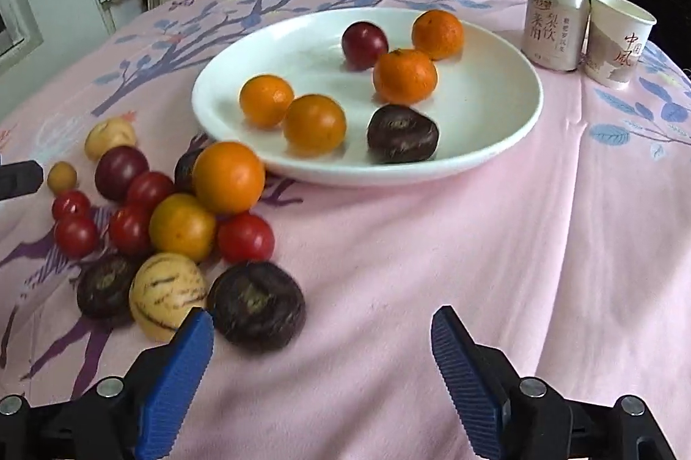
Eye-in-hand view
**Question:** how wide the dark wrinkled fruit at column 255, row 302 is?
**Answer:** 42 millimeters

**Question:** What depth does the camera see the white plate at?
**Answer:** 252 millimeters

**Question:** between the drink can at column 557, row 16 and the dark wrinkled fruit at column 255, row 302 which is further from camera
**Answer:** The drink can

